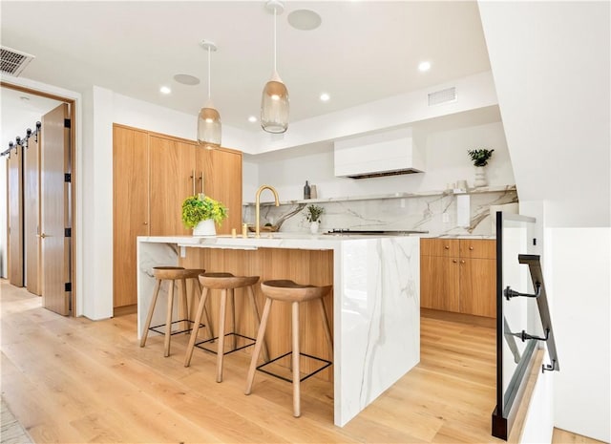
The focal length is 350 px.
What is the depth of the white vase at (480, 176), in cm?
400.8
